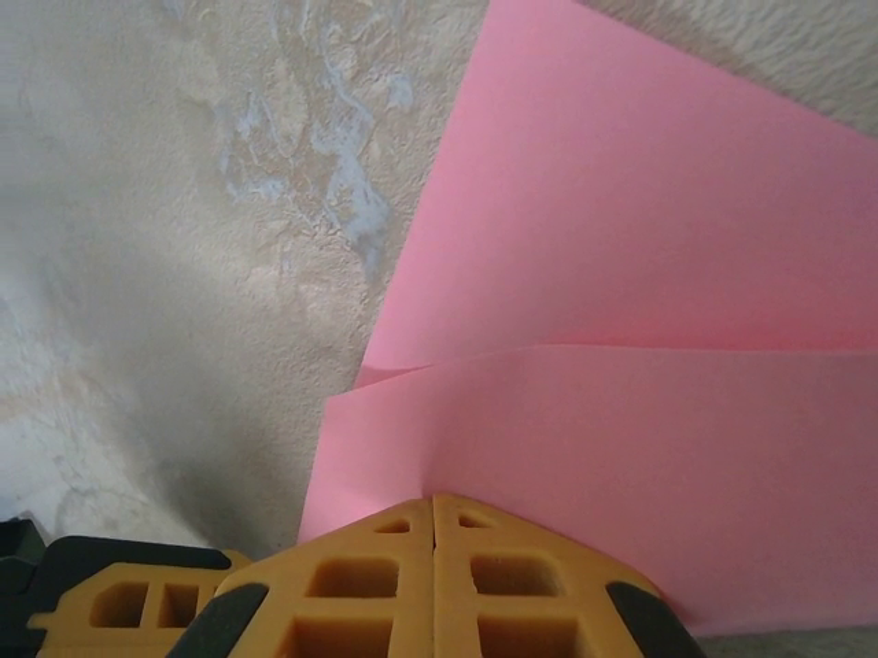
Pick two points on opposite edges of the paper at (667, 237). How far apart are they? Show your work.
Actual size ≈ 5.8 cm
Endpoints: (594, 546), (709, 66)
Size in the image = √((709 - 594)² + (546 - 66)²) = 494 px
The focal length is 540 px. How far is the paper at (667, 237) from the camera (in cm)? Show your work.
Distance = focal length · actual size / size in the image = 540 · 5.8 / 494 = 6.3 cm
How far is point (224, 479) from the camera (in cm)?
14.6
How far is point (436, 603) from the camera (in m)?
0.060
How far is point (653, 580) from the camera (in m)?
0.066
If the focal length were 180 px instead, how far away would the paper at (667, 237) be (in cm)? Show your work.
Distance = focal length · actual size / size in the image = 180 · 5.8 / 494 = 2.1 cm
